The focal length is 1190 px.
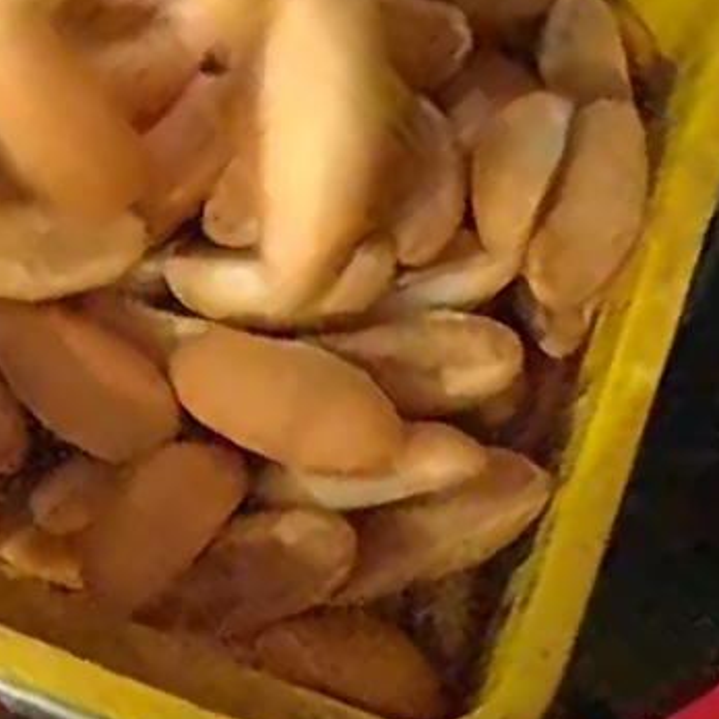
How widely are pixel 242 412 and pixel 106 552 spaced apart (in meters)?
0.071

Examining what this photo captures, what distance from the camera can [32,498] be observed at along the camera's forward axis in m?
0.446

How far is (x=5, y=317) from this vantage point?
0.438 m

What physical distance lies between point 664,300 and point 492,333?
0.064m

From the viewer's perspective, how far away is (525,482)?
44.8cm

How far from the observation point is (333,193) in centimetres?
38.8

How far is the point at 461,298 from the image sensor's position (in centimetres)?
48.5

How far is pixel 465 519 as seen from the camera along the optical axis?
1.461 feet

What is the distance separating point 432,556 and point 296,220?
0.455 feet

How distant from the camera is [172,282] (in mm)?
483

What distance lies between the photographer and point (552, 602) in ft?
1.314

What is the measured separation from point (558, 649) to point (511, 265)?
160 millimetres

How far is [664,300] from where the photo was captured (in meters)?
0.446

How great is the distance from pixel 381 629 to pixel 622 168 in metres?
0.218

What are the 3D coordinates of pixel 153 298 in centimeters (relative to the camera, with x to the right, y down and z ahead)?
(-8.4, -2.5, 48.5)

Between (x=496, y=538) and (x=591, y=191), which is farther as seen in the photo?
(x=591, y=191)

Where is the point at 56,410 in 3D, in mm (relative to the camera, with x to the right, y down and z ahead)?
(-114, 19, 442)

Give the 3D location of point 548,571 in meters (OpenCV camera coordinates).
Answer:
(0.064, 0.071, 0.405)

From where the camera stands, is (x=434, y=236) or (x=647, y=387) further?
(x=434, y=236)

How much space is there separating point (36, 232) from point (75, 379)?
0.056m
